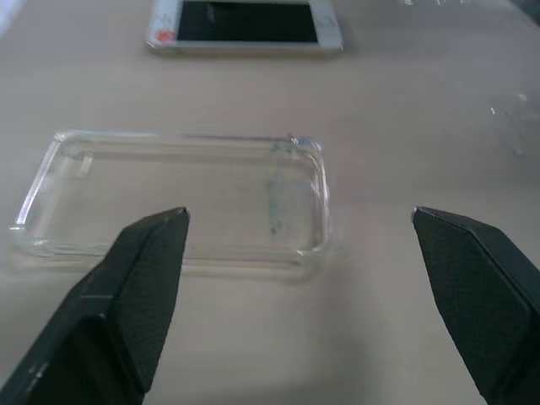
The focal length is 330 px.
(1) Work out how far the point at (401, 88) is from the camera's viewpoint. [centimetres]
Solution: 18.7 centimetres
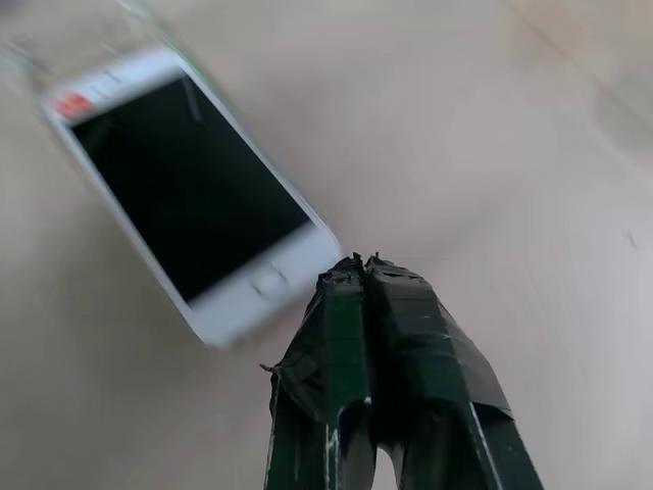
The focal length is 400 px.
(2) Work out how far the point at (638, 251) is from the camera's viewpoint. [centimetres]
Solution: 15.8 centimetres
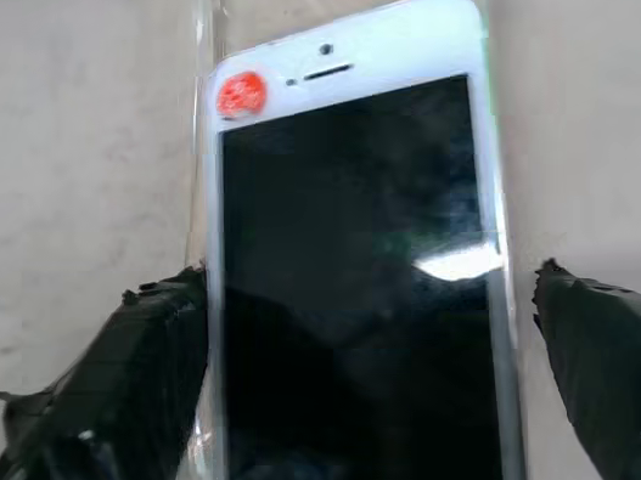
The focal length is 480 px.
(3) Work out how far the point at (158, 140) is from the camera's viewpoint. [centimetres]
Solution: 10.8 centimetres
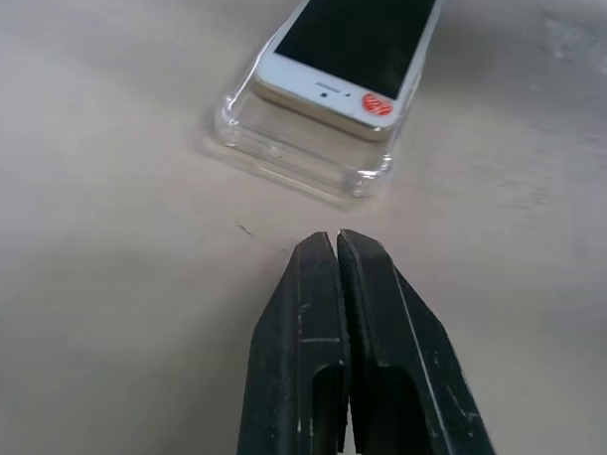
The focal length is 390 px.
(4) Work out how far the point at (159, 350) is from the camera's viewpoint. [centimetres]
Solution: 8.6 centimetres
